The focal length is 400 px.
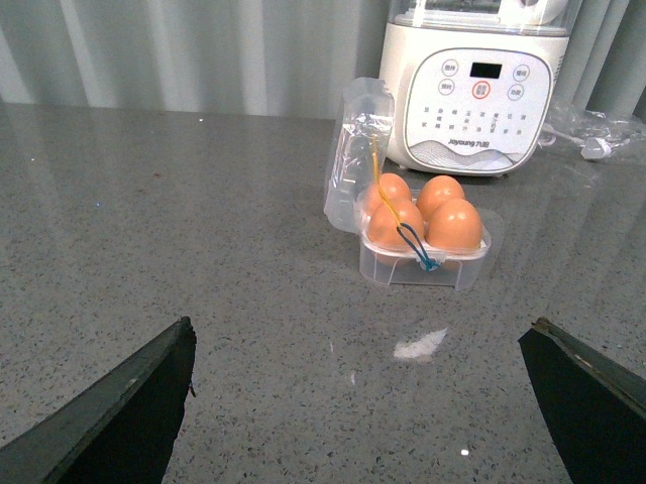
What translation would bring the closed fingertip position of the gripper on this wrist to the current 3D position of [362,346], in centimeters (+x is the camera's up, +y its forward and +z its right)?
(-4.4, 16.5, 1.8)

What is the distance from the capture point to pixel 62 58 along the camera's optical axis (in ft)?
2.348

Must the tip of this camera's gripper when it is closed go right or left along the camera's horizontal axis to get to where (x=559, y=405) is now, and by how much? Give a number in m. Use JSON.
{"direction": "right", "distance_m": 0.043}

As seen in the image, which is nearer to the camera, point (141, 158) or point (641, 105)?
point (141, 158)

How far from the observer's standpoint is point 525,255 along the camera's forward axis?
374mm

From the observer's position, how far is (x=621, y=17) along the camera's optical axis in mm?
626

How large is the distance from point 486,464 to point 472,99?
37.5 centimetres

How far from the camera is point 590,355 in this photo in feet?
0.273

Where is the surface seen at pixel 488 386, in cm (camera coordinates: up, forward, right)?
(-8.4, 24.4, 10.1)

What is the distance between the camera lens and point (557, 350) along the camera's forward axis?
0.087 meters

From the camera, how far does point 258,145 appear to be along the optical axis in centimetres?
60.7

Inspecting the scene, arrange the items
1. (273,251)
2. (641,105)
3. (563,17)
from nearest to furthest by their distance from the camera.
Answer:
(273,251) < (563,17) < (641,105)

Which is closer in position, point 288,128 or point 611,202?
point 611,202

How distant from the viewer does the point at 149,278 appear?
318mm

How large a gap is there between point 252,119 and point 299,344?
55.9 centimetres

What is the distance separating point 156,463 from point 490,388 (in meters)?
0.214

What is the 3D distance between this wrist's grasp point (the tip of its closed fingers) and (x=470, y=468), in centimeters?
14.8

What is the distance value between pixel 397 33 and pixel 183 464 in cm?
47.1

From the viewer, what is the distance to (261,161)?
1.798ft

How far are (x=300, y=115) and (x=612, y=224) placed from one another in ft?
1.726

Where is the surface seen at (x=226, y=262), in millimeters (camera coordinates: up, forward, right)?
(-12, 341, -81)

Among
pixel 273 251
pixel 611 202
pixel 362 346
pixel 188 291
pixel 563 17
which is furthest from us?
pixel 611 202

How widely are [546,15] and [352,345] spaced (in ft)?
1.382

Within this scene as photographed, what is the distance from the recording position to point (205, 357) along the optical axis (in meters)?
0.253

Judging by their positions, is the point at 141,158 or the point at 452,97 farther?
the point at 141,158

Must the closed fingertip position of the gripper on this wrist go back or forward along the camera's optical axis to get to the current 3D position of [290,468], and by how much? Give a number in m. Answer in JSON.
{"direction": "forward", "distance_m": 0.095}

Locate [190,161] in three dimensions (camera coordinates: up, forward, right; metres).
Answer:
(0.115, 0.537, -0.177)
